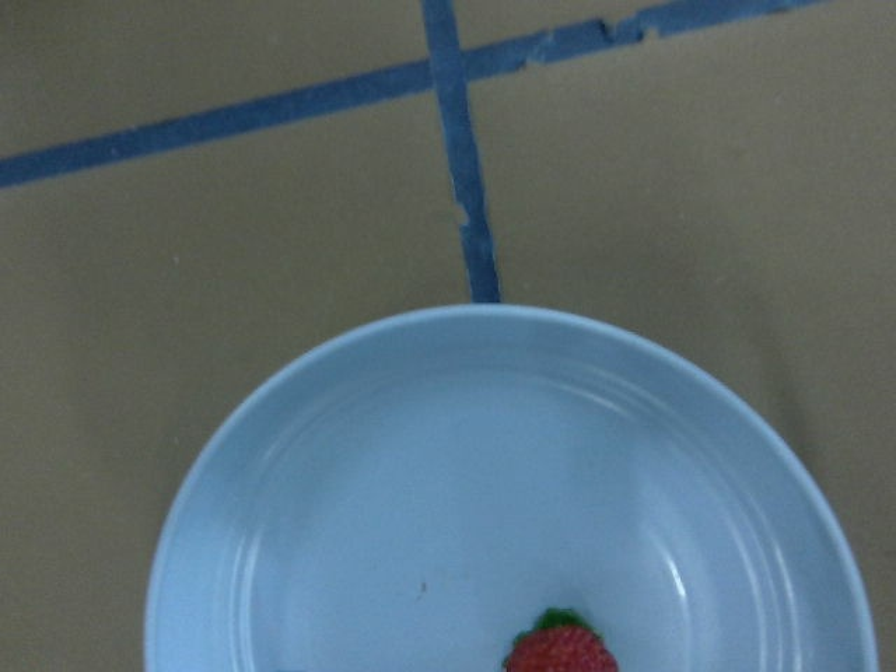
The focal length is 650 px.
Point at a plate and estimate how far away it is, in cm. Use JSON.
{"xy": [458, 469], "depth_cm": 19.8}
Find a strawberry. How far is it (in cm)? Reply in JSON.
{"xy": [562, 643], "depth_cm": 19.0}
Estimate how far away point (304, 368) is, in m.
0.18
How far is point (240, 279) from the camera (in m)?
0.21
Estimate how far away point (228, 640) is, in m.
0.20
